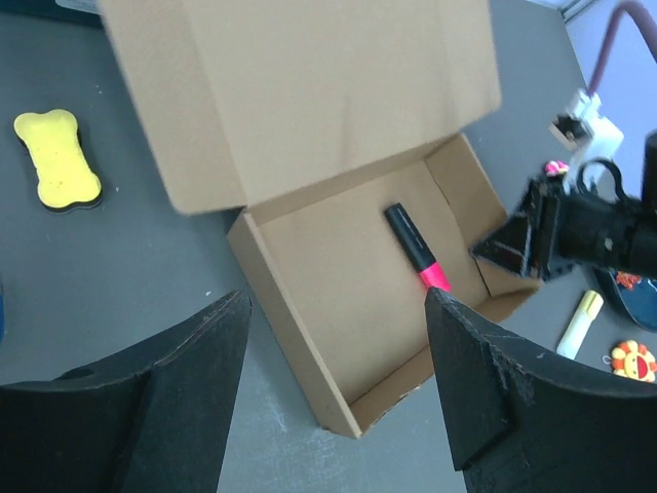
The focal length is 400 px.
- From the camera, how far is the spot at (474, 205), in m?
= 0.442
- How far does the spot at (112, 53) lie from the point of view of this shot, in m?
= 0.332
- For this image, is the spot at (40, 324) less than 0.1 m away from the camera? (Y/N)
= N
